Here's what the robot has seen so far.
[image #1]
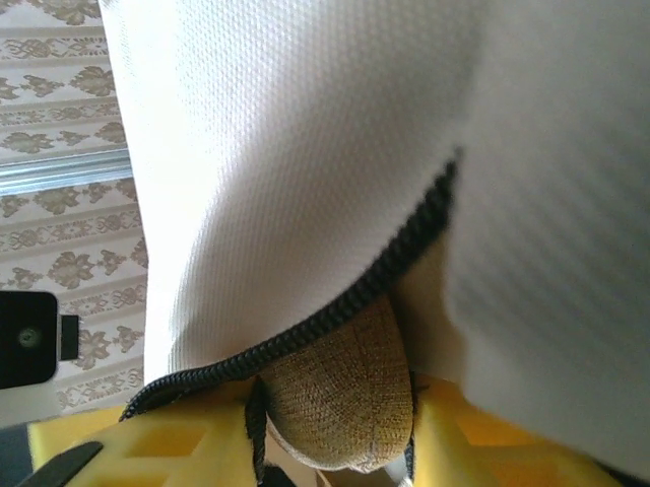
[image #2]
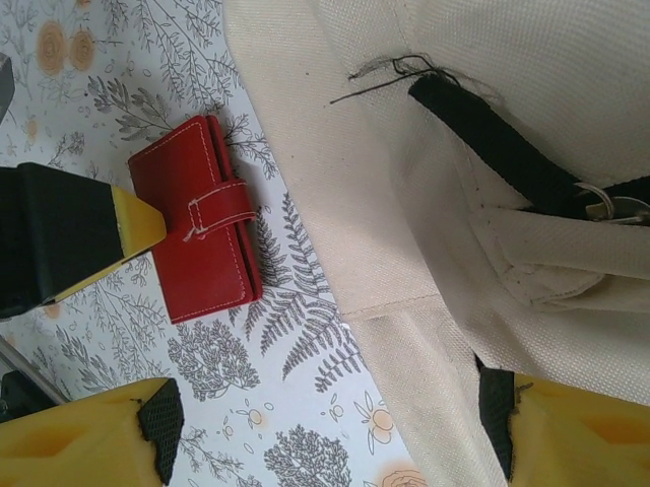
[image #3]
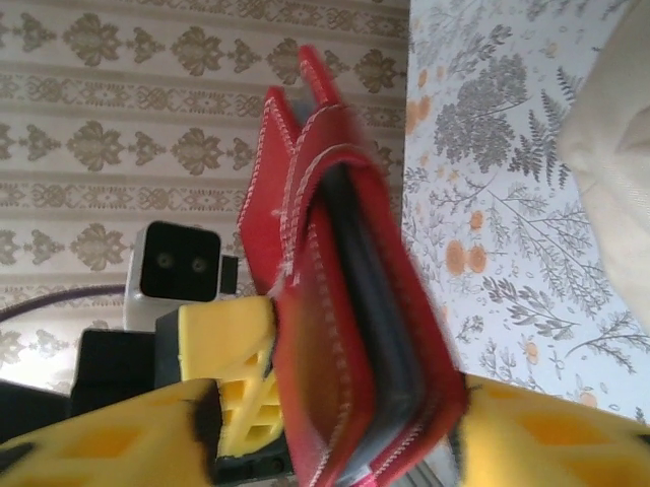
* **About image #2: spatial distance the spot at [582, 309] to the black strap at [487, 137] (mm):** 58
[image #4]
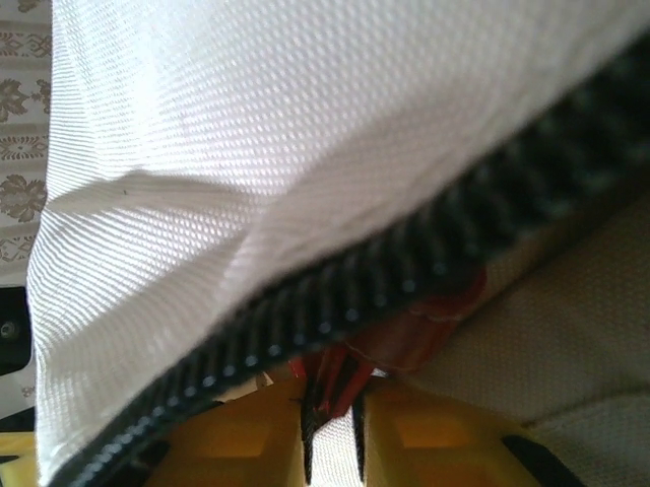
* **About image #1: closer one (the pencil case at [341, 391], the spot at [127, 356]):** pencil case at [341, 391]
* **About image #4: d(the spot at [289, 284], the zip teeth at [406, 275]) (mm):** 20
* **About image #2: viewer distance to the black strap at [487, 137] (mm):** 95
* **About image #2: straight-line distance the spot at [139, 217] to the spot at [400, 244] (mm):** 136
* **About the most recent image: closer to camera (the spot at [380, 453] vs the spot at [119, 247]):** spot at [380, 453]
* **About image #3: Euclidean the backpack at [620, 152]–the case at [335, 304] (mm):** 161
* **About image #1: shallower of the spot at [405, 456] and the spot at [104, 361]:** spot at [405, 456]
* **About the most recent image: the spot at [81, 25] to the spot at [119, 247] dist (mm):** 52
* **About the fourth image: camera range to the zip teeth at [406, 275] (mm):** 56
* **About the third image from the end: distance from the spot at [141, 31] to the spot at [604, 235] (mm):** 276
